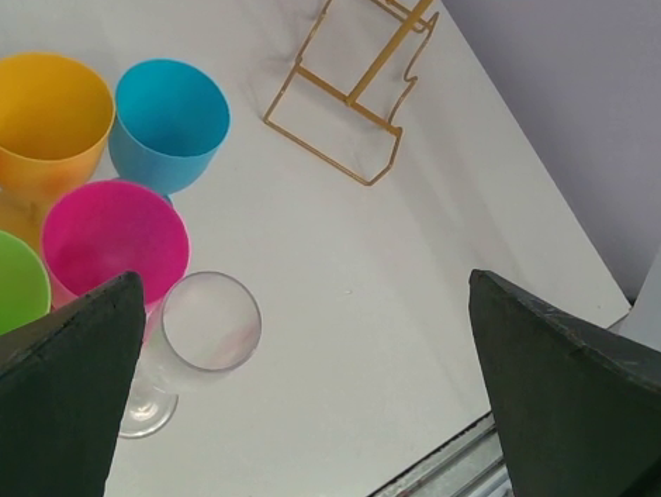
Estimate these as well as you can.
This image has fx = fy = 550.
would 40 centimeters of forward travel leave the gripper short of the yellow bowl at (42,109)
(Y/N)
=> N
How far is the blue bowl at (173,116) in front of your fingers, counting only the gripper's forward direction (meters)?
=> About 0.25 meters.
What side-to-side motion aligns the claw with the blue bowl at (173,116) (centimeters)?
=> 11 centimeters to the left, roughly.
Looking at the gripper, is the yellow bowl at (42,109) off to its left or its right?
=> Hmm, left.
